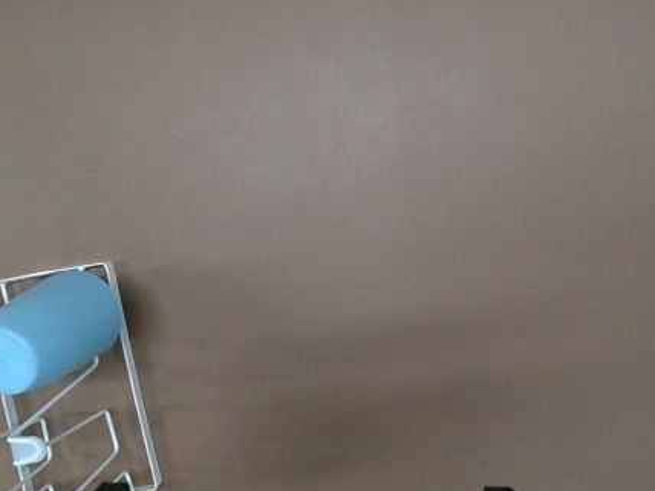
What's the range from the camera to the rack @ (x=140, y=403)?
The depth is 0.567 metres.

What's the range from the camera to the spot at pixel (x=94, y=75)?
The depth is 0.552 metres.

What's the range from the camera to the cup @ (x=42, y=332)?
The depth is 0.425 metres.

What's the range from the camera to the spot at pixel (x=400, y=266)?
The depth is 0.547 metres.

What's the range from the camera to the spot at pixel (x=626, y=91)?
The depth is 0.523 metres.

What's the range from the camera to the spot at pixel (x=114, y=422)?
The depth is 0.573 metres.

